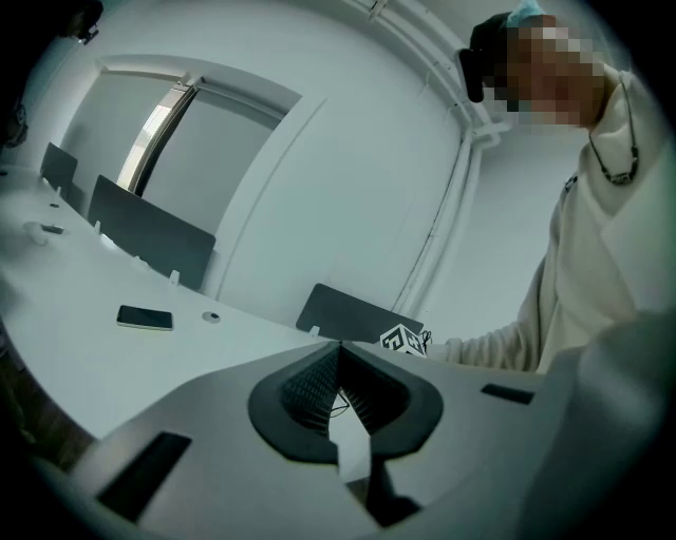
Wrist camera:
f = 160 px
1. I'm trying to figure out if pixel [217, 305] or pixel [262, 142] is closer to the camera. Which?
pixel [217, 305]
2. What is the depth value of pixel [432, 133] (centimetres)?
88.7
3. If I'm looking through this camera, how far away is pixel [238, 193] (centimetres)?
55.7
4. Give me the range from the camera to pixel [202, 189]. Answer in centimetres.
64.8
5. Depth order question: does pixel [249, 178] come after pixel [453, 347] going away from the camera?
Yes
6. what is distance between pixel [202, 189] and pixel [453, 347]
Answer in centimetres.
119.9
